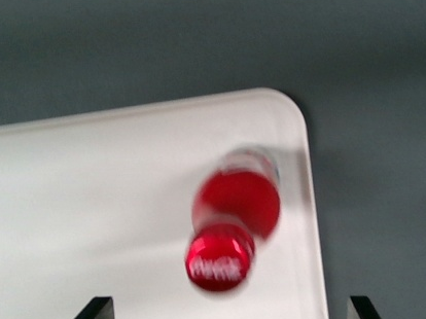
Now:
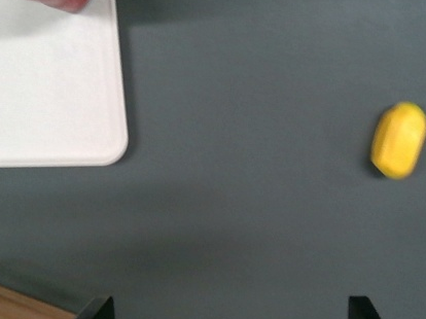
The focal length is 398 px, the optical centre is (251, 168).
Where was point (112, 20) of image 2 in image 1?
[309, 212]
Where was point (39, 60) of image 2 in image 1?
hidden
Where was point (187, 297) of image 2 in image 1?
out of view
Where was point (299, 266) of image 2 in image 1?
out of view
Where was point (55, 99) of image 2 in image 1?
[232, 309]
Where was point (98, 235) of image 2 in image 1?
out of view
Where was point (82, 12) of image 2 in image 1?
hidden
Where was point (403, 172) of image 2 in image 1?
out of view
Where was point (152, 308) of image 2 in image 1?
out of view
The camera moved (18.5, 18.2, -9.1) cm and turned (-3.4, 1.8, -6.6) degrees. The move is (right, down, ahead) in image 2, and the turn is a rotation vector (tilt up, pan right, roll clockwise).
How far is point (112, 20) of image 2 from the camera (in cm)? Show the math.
Match in image 1: (309, 212)
Lens distortion: small
Corrected for the turn = (309, 212) rotated by (3.4, -1.8, 6.6) degrees = (292, 194)
Shift in x = 292 - 112 = 180 px
Pixels from centre = 292 - 251 = 41 px
Depth = (focal length · move right - pixels from centre · move ahead) / shift = (398 · 18.5 - 41 · (-9.1)) / 180 = (7363 - (-373.1)) / 180 = 7736.1 / 180 = 43.0 cm
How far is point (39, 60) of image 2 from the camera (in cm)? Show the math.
Match in image 1: hidden, so can't triangulate
Depth by eye ≈ 44.5 cm
